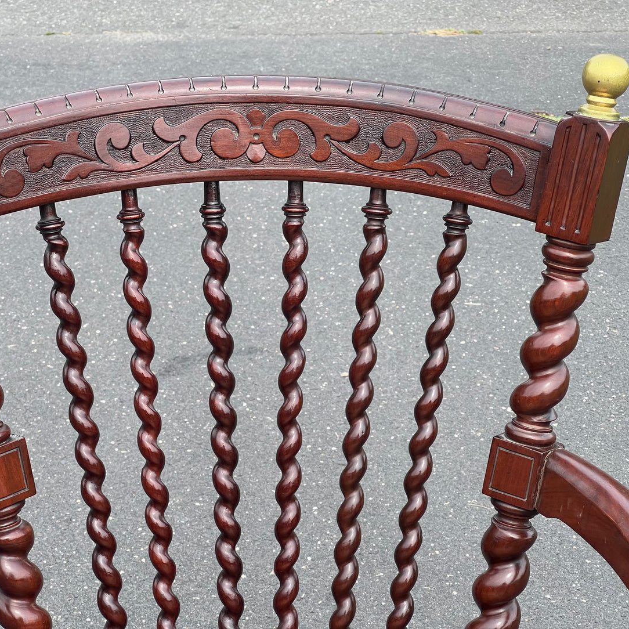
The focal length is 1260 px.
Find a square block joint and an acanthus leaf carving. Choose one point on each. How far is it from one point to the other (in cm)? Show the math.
Square block joint: at (3, 474), depth ≈ 114.7 cm
Acanthus leaf carving: at (257, 149), depth ≈ 114.2 cm
Offset in the image plane ≈ 37.5 cm
Depth offset = 114.7 − 114.2 = 0.5 cm
Total distance = √(offset in the image plane² + depth offset²) = √(37.5² + 0.5²) = 37.5 cm
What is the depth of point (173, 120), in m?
1.12
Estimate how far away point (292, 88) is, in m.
1.12
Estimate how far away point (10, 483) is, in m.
1.15
